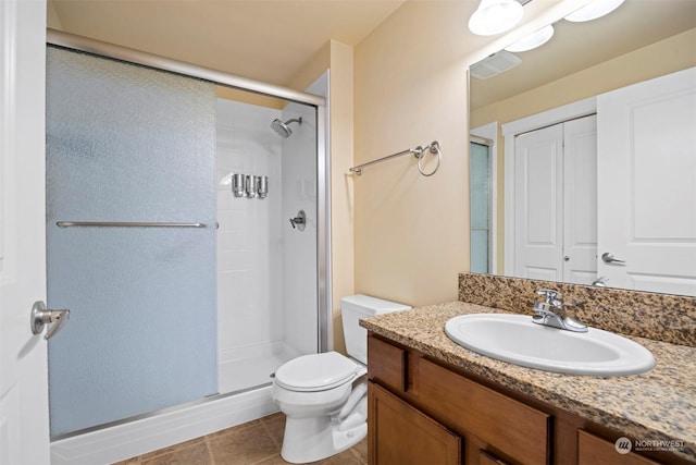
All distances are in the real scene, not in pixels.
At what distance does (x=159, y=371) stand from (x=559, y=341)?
1799mm

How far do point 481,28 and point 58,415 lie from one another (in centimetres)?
245

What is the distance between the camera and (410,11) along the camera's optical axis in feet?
5.42

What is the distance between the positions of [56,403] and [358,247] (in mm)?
1695

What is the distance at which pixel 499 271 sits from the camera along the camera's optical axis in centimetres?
125

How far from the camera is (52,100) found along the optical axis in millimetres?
1385

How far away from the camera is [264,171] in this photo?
108 inches

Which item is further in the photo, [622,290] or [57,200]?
[57,200]

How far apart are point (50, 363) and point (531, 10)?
2.47 m

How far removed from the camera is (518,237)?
1229 mm

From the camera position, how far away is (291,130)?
8.24ft

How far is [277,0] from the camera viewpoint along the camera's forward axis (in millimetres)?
1670

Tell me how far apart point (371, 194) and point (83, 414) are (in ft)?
6.02

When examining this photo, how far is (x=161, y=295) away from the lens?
1627mm

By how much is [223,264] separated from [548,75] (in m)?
2.42

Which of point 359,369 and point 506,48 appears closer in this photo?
point 506,48

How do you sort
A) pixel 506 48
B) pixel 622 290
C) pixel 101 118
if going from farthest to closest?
pixel 101 118
pixel 506 48
pixel 622 290

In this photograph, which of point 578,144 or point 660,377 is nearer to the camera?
point 660,377

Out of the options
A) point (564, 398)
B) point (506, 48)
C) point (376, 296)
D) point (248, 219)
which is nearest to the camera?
point (564, 398)

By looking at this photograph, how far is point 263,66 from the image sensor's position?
2.39 m

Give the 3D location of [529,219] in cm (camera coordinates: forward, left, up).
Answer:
(120, -69, 5)

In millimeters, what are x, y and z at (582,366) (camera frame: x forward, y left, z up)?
(654, -491, -280)

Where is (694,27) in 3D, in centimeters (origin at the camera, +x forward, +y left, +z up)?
(83, -92, 54)
